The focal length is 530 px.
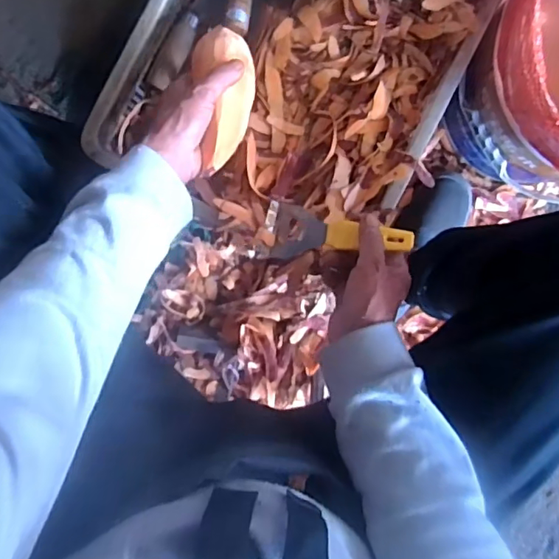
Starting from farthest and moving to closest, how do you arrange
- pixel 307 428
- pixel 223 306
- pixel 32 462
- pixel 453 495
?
pixel 223 306 > pixel 307 428 > pixel 453 495 > pixel 32 462

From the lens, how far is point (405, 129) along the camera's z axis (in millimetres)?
615

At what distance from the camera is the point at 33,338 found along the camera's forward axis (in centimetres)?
34.4

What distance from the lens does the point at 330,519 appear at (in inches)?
16.29

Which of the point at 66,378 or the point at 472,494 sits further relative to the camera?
the point at 472,494

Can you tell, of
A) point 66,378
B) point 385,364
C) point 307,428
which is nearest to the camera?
point 66,378

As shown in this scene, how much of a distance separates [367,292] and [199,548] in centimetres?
22.7

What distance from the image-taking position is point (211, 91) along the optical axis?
50.5 centimetres

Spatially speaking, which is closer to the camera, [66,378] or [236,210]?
[66,378]

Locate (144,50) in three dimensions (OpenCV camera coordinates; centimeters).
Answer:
(-15.6, -27.1, 61.5)

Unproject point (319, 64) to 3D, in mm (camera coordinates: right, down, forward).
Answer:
(51, -269, 632)

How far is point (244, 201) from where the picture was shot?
63.2 centimetres

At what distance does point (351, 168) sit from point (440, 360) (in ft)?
0.846

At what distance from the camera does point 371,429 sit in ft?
1.406

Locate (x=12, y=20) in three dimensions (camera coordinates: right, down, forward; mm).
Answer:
(-433, -429, 877)

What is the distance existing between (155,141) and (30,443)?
26.8 centimetres

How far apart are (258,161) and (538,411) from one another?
1.362 ft

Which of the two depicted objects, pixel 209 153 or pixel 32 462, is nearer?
pixel 32 462

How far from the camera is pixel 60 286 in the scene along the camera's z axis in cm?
36.9

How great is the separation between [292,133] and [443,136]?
1.029 ft

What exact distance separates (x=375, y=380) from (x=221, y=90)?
12.27 inches

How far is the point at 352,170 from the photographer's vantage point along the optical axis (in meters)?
0.619

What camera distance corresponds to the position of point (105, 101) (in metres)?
0.607
